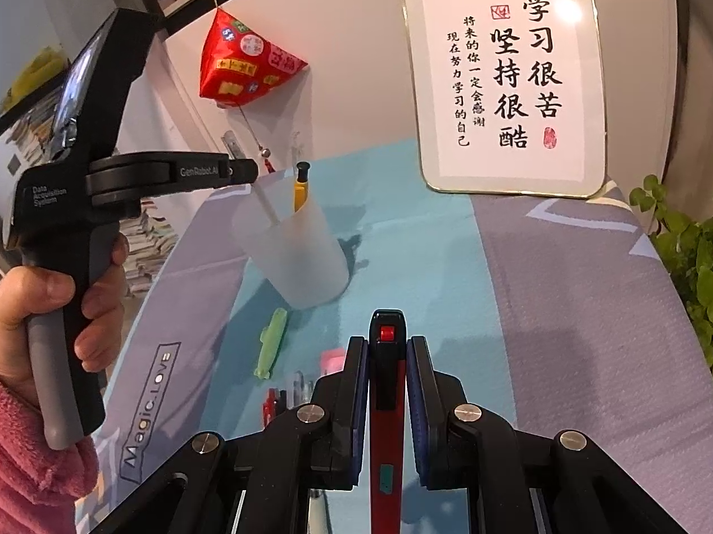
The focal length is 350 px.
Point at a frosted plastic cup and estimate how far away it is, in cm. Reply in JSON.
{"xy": [296, 252], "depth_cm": 25.8}
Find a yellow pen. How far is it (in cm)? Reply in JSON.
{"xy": [303, 168], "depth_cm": 22.9}
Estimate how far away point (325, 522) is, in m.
0.17
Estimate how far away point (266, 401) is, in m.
0.24
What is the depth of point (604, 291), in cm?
22.8
